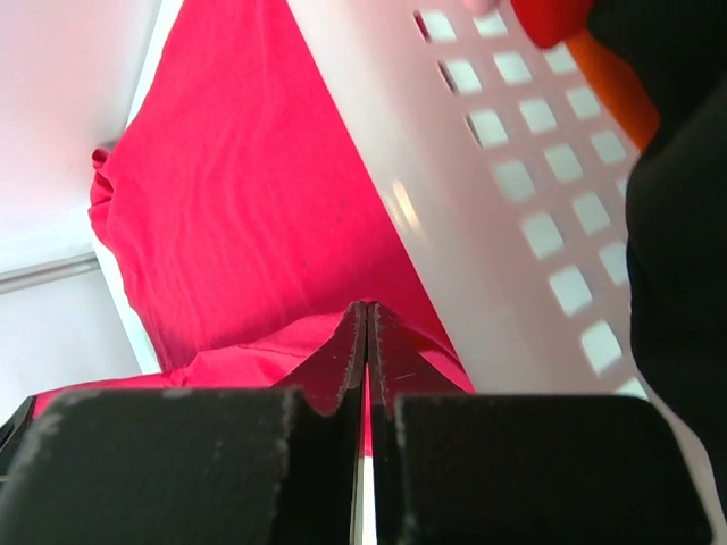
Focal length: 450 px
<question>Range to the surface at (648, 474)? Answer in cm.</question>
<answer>3.4 cm</answer>
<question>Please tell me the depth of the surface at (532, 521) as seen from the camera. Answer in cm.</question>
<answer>3.2 cm</answer>
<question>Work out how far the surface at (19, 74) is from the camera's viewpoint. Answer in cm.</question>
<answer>32.1 cm</answer>
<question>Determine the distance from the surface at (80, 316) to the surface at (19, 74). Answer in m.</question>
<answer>0.641 m</answer>
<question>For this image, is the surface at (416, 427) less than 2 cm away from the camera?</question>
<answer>no</answer>
